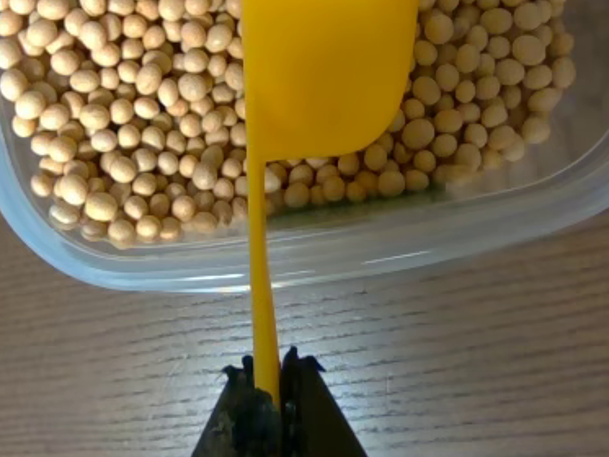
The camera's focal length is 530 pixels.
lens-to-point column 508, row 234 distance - 4.5 inches
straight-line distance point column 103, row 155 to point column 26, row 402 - 5.6 inches
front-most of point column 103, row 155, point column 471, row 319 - point column 103, row 155
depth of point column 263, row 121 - 4.4 inches
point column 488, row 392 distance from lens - 7.5 inches
